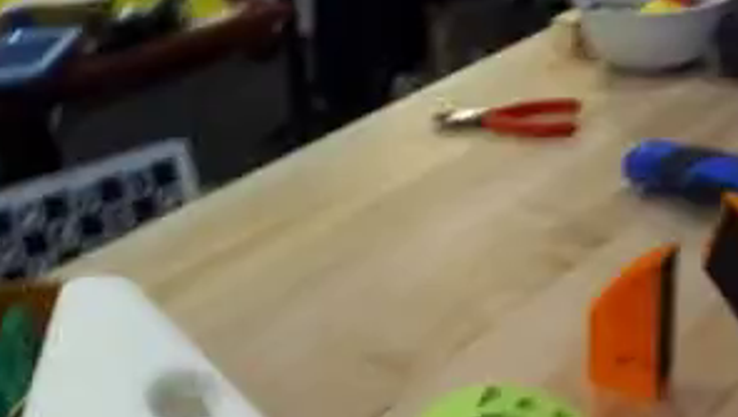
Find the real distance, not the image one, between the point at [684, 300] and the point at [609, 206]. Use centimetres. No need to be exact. 13 cm
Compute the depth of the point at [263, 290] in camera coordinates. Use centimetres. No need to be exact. 64 cm
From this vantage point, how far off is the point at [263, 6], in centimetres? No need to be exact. 175 cm
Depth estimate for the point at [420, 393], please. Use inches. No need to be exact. 21 in
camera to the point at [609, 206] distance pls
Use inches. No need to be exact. 27 in
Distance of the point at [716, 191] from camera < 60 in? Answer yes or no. yes
